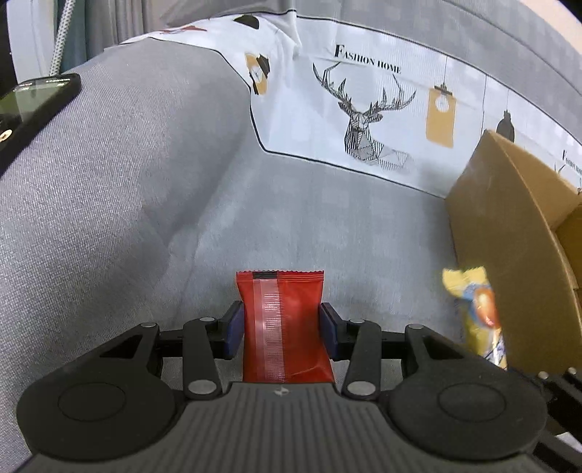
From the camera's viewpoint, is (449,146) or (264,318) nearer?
(264,318)

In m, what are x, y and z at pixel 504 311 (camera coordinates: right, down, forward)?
(0.204, 0.063, 0.183)

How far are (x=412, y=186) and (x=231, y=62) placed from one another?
299 millimetres

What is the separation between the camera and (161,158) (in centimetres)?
16.4

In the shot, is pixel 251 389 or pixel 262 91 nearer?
pixel 251 389

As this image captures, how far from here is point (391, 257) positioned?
28.1 centimetres

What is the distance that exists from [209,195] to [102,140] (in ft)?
0.473

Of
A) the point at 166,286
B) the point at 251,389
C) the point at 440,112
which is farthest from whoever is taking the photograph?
the point at 440,112

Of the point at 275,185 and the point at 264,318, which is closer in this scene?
the point at 264,318

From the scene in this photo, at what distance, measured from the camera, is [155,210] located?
16.8 cm

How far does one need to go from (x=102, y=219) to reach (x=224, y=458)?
0.430 feet

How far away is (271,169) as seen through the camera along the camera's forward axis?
343 mm

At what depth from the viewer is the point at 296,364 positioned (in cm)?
13.9

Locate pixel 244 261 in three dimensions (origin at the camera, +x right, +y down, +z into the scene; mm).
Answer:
(-38, 16, 259)

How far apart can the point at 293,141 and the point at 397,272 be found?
0.782 feet

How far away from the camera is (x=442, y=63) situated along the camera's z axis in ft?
1.212

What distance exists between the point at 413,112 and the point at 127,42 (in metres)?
0.461

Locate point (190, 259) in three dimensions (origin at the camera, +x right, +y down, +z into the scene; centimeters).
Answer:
(-8.7, 1.4, 24.1)

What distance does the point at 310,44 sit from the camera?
15.61 inches

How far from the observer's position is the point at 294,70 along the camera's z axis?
41.6 cm

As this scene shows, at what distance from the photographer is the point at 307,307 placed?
0.151 metres

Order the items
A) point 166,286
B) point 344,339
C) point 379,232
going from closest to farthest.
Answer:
point 344,339, point 166,286, point 379,232

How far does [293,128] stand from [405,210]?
8.19 inches
